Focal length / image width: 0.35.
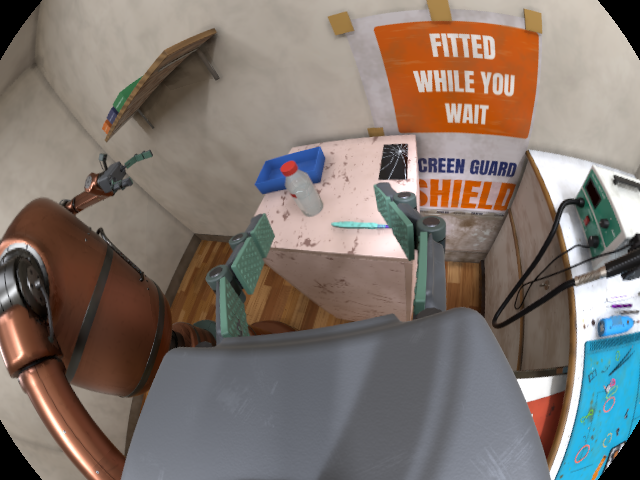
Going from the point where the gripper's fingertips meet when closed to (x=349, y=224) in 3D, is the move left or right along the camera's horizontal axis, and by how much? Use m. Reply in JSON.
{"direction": "right", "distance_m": 0.060}

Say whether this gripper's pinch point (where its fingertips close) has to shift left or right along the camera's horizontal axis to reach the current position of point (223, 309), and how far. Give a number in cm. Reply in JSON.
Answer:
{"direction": "left", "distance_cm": 4.5}

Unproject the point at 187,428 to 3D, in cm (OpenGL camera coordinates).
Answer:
(-2.9, -4.1, -3.0)

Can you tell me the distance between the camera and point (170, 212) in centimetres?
169.4

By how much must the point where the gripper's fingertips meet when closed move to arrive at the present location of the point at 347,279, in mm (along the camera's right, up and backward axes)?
(69, -117, -387)

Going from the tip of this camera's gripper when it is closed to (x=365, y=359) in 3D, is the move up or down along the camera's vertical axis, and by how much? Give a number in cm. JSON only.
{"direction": "down", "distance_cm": 3.9}

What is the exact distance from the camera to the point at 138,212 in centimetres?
141.8

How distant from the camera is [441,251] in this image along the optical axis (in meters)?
0.09

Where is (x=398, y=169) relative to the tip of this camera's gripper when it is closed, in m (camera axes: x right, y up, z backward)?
(0.189, 0.155, -0.325)

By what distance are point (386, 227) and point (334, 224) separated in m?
0.11

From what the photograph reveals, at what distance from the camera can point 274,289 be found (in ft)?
4.64

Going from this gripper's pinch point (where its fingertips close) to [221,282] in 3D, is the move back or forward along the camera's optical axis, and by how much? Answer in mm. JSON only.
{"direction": "back", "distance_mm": 60}

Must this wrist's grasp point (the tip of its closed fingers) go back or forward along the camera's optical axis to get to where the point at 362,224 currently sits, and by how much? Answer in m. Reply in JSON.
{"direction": "forward", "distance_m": 0.271}

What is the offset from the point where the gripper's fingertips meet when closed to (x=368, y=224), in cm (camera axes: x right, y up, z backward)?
(9.6, 1.5, -26.6)

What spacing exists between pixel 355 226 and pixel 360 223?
1.2 cm

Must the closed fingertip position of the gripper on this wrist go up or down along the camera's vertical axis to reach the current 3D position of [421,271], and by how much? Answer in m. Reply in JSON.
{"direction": "down", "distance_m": 0.028}

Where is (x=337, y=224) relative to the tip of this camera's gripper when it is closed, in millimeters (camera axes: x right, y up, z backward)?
(36, 17, -295)

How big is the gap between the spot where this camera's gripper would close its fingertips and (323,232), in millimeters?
308

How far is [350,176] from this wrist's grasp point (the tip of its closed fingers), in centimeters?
40.8
